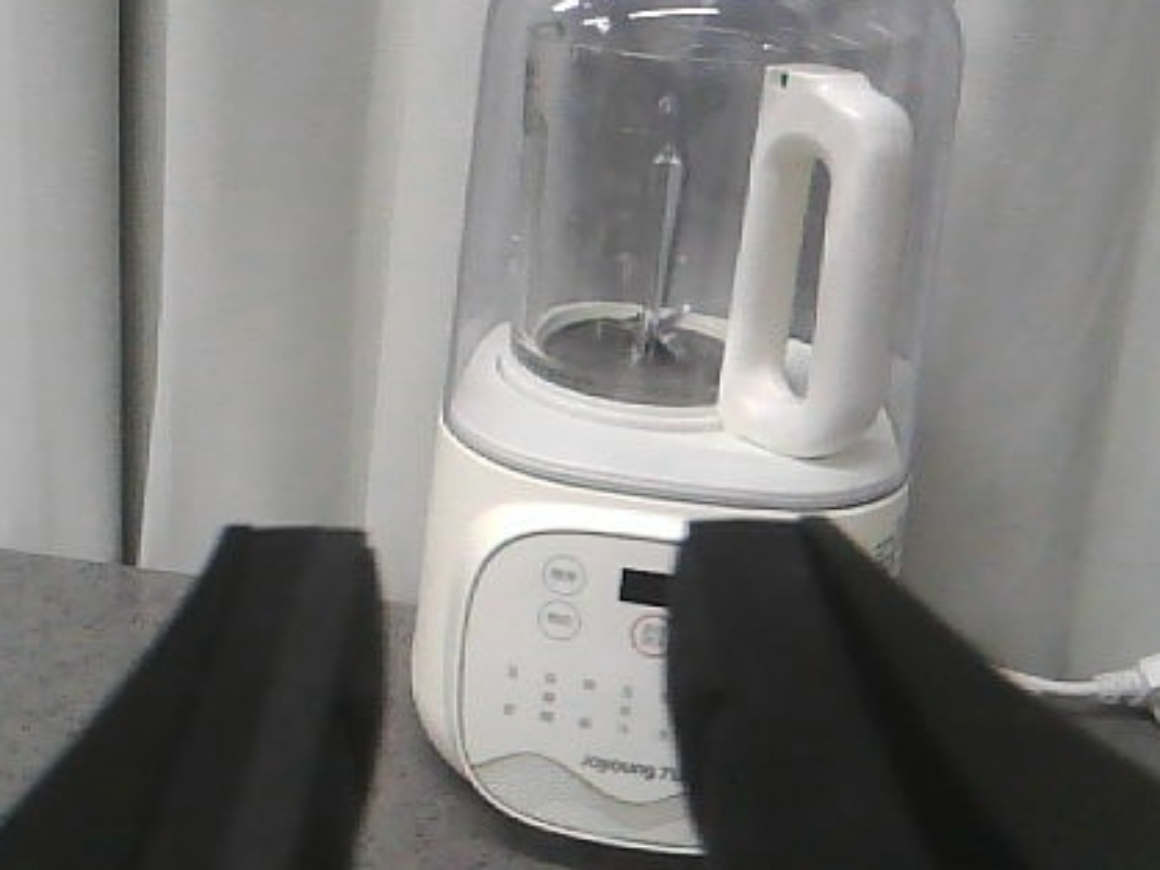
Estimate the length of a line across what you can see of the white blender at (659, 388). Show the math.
Physical size ≈ 20.1 cm
Edges: (452, 363), (911, 420)
Apparent size = √((911 − 452)² + (420 − 363)²) = 463 px
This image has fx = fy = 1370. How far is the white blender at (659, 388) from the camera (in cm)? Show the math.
Distance = focal length × physical size ÷ apparent size = 1370 × 20.1 ÷ 463 = 59.5 cm
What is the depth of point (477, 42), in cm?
66.9
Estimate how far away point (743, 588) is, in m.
0.10
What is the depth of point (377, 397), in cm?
73.2
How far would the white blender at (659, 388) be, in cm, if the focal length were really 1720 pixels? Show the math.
Distance = focal length × physical size ÷ apparent size = 1720 × 20.1 ÷ 463 = 74.7 cm
